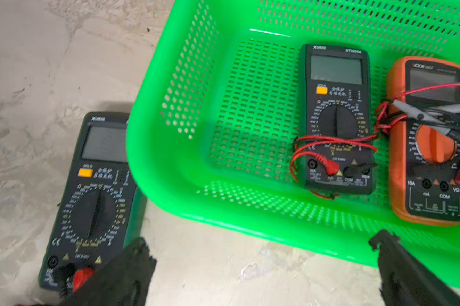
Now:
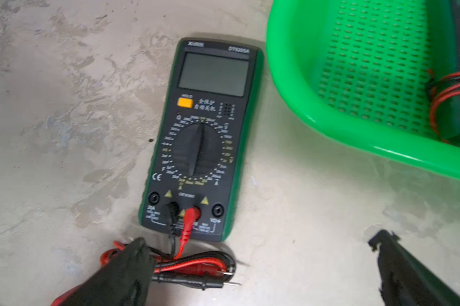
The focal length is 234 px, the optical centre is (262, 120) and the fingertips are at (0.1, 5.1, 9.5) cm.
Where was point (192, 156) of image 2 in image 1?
[89, 220]
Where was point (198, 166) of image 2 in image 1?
[94, 229]
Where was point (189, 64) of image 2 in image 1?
[92, 137]
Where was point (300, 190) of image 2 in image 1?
[191, 239]
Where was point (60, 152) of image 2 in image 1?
out of view
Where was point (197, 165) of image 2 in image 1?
[93, 228]
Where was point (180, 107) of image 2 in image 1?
[81, 176]
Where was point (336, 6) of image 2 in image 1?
[228, 76]
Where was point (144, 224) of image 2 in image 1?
[43, 287]
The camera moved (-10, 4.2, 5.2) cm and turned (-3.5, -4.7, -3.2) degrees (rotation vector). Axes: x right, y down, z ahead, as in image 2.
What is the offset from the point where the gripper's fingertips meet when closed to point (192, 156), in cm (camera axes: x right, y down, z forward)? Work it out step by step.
Match in image 1: (89, 220)
Lens distortion: small
Corrected for the turn = (89, 220) rotated by (3.5, 4.7, 3.2) degrees = (116, 190)
Parallax in x = 116 − 192 = -76 px
Pixels from centre = 116 − 262 = -146 px
Depth = (focal length × move right − pixels from centre × move ahead) / parallax = (234 × (-10) − (-146) × 5.2) / (-76) = (-2340 − (-759.2)) / (-76) = -1580.8 / (-76) = 20.8 cm
Right of the camera ≈ -6.2 cm
Down from the camera ≈ 3.0 cm
Offset = (right, down, depth) − fingertips = (-6.2, 3.0, 20.8) − (0.1, 5.1, 9.5) = (-6.3, -2.1, 11.3) cm
Between the fingers? no
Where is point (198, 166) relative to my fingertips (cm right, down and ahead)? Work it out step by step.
Match in image 1: (94, 229)
Lens distortion: small
Corrected for the turn = (94, 229) rotated by (3.5, 4.7, 3.2) degrees = (120, 199)
Parallax in x = 120 − 198 = -78 px
Pixels from centre = 120 − 262 = -142 px
Depth = (focal length × move right − pixels from centre × move ahead) / parallax = (234 × (-10) − (-142) × 5.2) / (-78) = (-2340 − (-738.4)) / (-78) = -1601.6 / (-78) = 20.5 cm
Right of the camera ≈ -5.6 cm
Down from the camera ≈ 3.8 cm
Offset = (right, down, depth) − fingertips = (-5.6, 3.8, 20.5) − (0.1, 5.1, 9.5) = (-5.7, -1.3, 11.0) cm
Between the fingers? no
